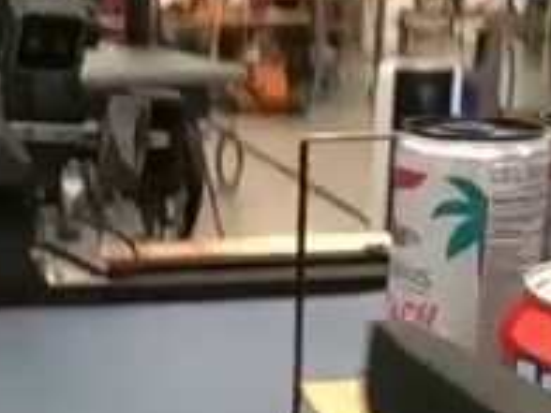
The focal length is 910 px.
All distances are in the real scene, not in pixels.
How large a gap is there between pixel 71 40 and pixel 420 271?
11.36 inches

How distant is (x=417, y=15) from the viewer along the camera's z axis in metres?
5.137

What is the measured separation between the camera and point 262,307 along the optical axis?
2.478 feet

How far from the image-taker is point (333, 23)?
502.9cm

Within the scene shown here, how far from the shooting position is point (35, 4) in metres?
0.577

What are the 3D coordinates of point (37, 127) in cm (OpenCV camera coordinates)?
(-15.4, -5.2, 57.8)

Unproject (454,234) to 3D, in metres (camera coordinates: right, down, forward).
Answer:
(0.070, 0.011, 0.402)

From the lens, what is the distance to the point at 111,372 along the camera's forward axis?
617 millimetres

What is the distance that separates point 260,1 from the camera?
4.888m

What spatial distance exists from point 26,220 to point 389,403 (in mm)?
653

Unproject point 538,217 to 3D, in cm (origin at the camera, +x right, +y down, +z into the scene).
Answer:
(10.2, 0.4, 40.5)

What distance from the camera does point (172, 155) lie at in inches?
24.24

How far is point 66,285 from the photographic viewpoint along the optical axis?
2.403ft

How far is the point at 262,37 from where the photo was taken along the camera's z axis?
493.4 centimetres
